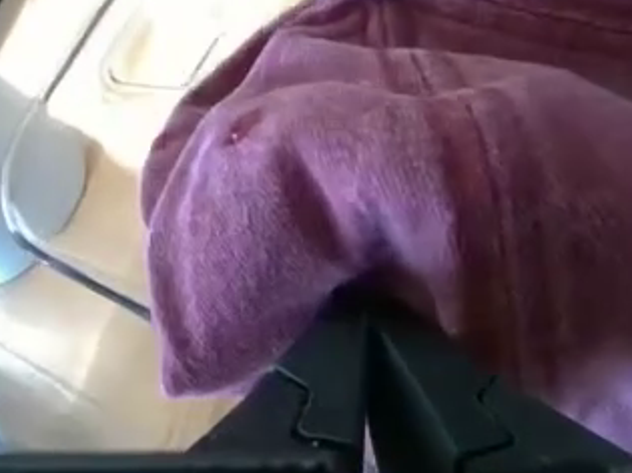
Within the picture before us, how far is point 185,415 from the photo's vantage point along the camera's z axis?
0.804 ft

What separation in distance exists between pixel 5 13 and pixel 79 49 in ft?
0.246

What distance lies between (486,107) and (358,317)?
3.9 centimetres

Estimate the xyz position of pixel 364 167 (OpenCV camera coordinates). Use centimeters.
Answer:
(0.7, -1.0, 9.6)

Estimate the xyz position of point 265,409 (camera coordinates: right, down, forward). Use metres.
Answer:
(-0.005, 0.017, 0.066)

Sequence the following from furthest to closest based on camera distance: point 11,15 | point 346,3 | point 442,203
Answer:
point 11,15
point 346,3
point 442,203

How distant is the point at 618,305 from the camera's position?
0.095 metres

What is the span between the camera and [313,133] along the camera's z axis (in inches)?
3.98

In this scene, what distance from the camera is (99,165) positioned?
32.5cm

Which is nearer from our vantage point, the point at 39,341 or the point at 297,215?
the point at 297,215

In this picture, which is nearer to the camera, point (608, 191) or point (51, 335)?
point (608, 191)

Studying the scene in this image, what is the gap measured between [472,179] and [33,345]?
0.838 ft

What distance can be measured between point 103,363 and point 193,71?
148mm

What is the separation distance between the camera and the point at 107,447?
25.4 cm

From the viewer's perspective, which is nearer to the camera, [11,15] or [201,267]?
[201,267]

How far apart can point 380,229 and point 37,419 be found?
9.16 inches

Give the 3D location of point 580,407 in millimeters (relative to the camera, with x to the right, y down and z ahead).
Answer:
(41, 26, 101)

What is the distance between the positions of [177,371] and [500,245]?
54 millimetres

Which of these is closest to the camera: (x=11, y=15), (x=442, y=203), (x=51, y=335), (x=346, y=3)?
(x=442, y=203)

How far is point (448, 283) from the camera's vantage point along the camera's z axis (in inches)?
3.71

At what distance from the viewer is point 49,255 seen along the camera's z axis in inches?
12.27

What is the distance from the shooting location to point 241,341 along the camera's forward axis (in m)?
0.102

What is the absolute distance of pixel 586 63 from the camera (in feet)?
0.423
